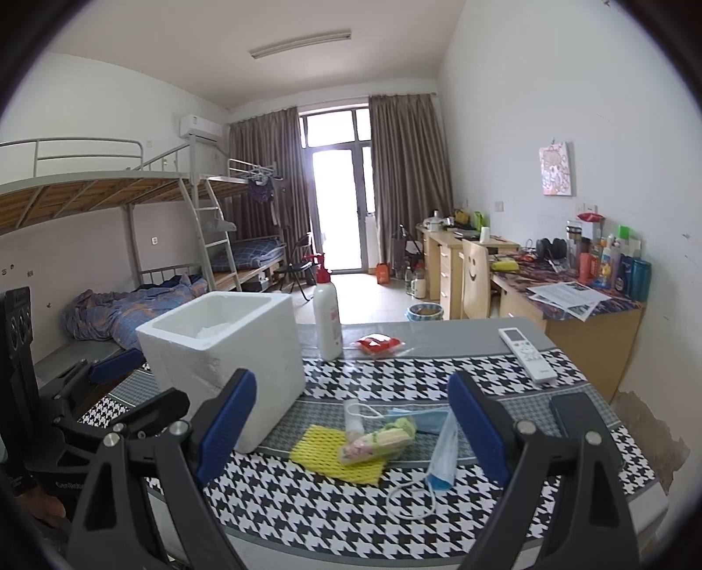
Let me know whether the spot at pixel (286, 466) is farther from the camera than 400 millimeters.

No.

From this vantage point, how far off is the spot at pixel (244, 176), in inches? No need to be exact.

Its depth is about 112 inches.

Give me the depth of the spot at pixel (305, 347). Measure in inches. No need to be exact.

About 22 inches.

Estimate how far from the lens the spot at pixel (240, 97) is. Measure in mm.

It's about 3112 millimeters away.

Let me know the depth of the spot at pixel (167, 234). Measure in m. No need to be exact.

Estimated at 2.59 meters.

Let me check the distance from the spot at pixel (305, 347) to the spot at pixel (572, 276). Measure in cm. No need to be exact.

I get 110 centimeters.

